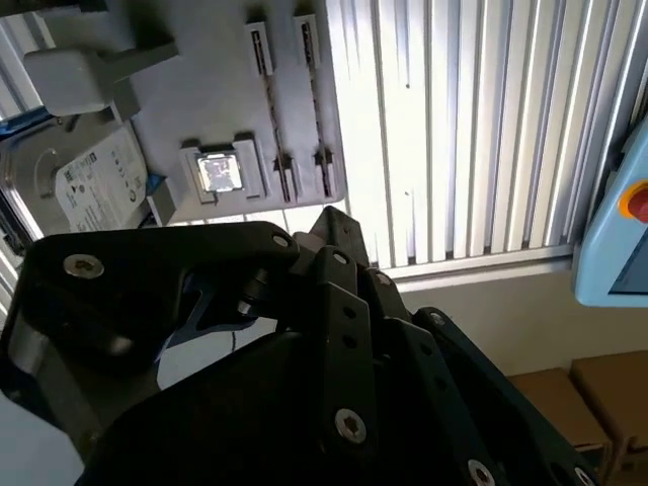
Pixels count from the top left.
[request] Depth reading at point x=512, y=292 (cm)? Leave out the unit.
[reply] 115.8
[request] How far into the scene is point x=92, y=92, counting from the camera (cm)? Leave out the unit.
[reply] 19.2
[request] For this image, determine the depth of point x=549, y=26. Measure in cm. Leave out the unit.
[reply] 30.8
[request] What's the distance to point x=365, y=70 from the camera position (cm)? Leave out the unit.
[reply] 32.3
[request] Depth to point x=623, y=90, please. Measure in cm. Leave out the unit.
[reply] 33.5
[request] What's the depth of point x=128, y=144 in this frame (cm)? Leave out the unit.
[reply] 32.2
